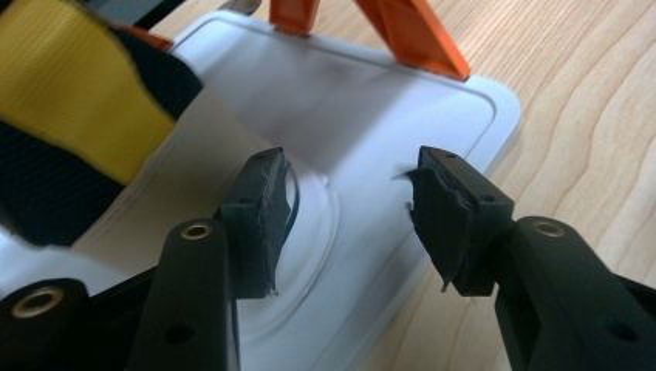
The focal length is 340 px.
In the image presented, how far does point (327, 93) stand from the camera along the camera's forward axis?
0.619ft

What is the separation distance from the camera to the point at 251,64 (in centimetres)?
23.0

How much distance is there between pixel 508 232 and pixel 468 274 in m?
0.01

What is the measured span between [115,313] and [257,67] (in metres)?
0.19

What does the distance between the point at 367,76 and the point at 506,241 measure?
13.3cm

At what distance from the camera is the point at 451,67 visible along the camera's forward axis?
0.516ft

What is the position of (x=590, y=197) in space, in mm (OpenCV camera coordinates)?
(101, 4, 128)

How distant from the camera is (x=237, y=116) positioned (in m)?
0.20

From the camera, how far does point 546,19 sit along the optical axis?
184 millimetres

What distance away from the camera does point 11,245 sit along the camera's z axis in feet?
0.67

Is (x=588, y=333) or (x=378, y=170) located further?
(x=378, y=170)

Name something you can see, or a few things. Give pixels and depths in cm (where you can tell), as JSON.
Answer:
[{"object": "yellow-and-black shoe", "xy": [70, 84]}, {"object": "orange posts", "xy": [403, 30], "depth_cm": 16.0}]

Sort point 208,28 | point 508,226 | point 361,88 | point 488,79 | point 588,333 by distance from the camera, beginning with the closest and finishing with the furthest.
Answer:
point 588,333, point 508,226, point 488,79, point 361,88, point 208,28

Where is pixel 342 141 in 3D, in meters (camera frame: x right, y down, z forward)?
(0.007, -0.022, 0.166)

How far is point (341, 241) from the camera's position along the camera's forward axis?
0.14m

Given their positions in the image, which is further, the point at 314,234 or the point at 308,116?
the point at 308,116

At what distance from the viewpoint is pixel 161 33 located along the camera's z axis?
12.27 inches

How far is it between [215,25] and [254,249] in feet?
0.86
